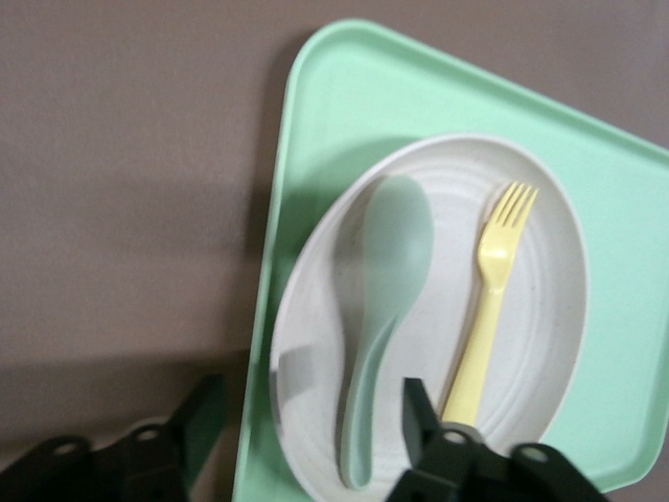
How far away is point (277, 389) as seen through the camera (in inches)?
6.52

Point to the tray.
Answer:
[345, 94]

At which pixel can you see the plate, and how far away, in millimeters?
(544, 303), 251 millimeters

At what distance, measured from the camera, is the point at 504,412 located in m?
0.246

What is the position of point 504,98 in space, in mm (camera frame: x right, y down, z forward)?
(92, -86, 221)

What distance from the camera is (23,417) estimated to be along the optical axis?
143 mm

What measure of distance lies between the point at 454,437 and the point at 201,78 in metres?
0.152

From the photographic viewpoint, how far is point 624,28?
0.269 meters

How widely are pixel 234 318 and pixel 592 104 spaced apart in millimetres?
263

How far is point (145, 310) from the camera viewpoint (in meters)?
0.157

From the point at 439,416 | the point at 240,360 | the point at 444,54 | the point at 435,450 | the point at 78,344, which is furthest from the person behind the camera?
the point at 439,416

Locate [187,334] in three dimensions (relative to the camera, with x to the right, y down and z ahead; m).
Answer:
(-0.061, 0.032, 0.165)

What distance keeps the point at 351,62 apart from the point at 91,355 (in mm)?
161

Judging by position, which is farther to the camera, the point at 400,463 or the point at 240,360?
the point at 400,463

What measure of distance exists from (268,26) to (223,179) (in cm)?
6.5

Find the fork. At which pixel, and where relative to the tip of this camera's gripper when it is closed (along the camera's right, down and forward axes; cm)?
[490, 282], offset (9.6, -4.7, 6.2)

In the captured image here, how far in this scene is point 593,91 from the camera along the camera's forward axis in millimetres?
263

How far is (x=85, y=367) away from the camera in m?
0.150

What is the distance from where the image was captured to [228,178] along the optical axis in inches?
6.48

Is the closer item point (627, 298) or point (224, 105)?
point (224, 105)
